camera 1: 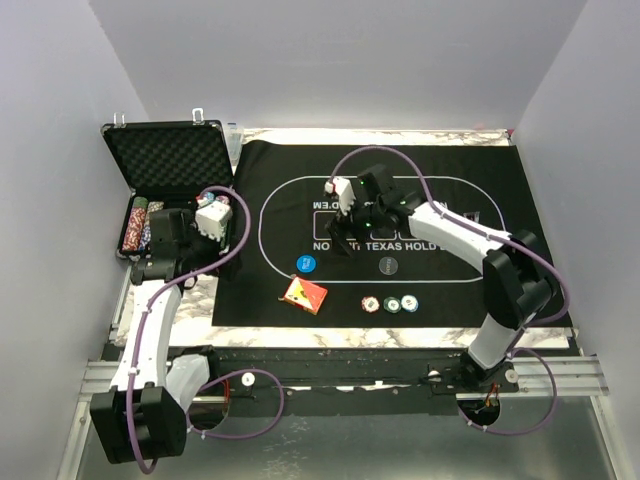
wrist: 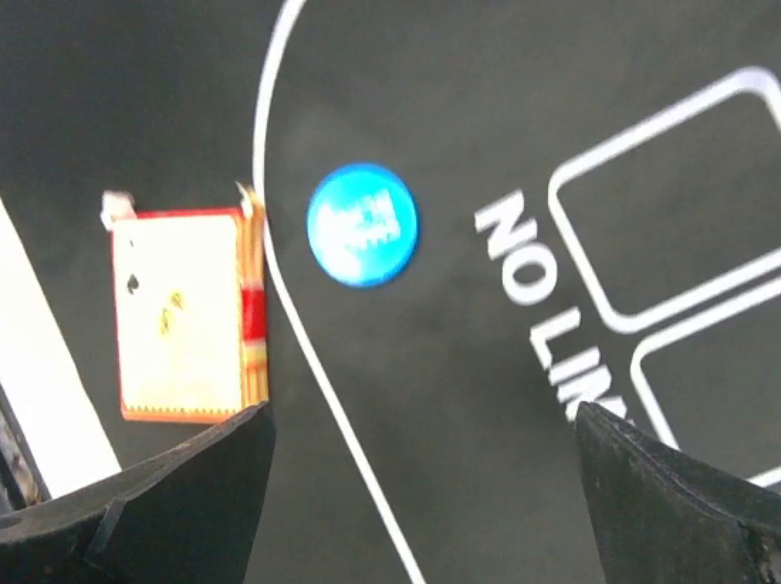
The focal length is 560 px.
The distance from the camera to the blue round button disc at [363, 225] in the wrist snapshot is 24.2 centimeters.
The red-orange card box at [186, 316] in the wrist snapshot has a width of 6.9 centimeters.
